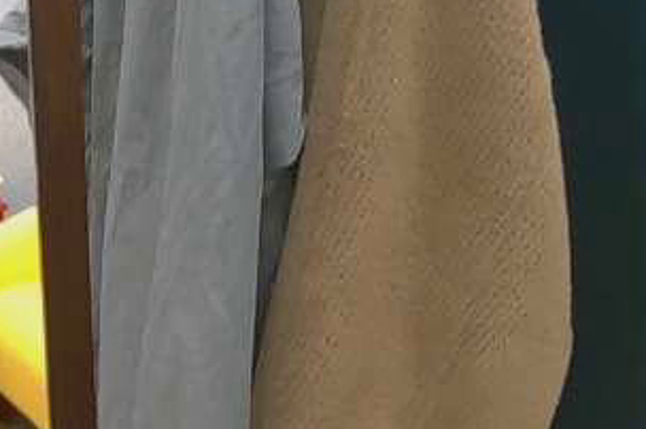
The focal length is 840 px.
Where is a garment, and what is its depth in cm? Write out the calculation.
Position in the image: (417, 334)
Endpoints: (303, 159), (560, 175)
Span in the image = √((560 - 303)² + (175 - 159)²) = 257 px
True span ≈ 11.8 cm
Distance = focal length × true span / span in the image = 840 × 11.8 / 257 = 38.6 cm
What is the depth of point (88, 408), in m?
0.63
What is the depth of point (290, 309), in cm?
40.6
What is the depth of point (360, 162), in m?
0.39
